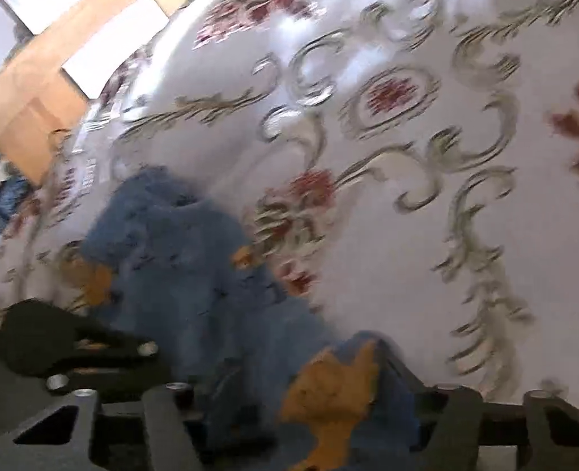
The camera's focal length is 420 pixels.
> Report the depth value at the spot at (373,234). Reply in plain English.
Maybe 247 millimeters.
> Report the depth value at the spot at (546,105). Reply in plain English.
Maybe 236 millimeters.
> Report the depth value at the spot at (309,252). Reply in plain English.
Maybe 264 millimeters.
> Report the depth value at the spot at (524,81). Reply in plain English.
Maybe 253 millimeters.
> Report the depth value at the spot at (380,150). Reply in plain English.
Maybe 279 millimeters.
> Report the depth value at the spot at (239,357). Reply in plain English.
Maybe 227 millimeters.
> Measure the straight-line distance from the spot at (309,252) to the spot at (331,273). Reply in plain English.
~25 millimeters
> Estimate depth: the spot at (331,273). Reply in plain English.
Maybe 246 millimeters.
